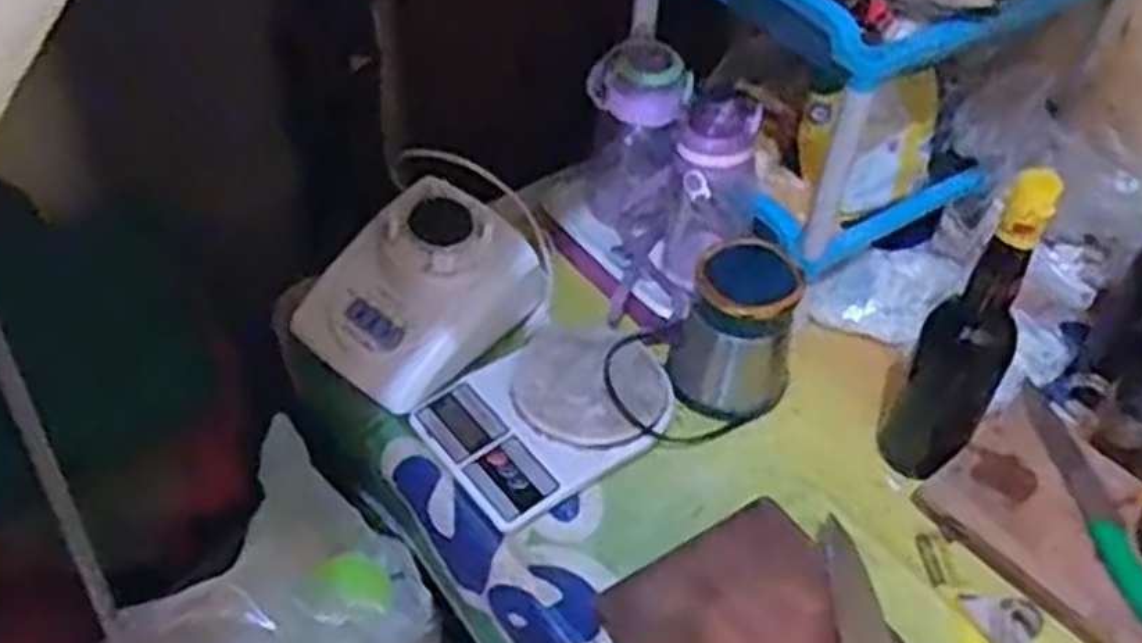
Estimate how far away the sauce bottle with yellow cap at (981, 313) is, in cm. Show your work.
Edge pixels: (1053, 170), (900, 476)
Physical size ≈ 26.6 cm
Apparent size = √((1053 - 900)² + (476 - 170)²) = 342 px
Focal length ≈ 1110 px
Distance from the camera = focal length · physical size / apparent size = 1110 · 26.6 / 342 = 86.3 cm
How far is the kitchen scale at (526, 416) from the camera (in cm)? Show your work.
Edge pixels: (455, 477), (651, 352)
Physical size ≈ 20.5 cm
Apparent size = √((651 - 455)² + (477 - 352)²) = 232 px
Distance from the camera = focal length · physical size / apparent size = 1110 · 20.5 / 232 = 98.1 cm
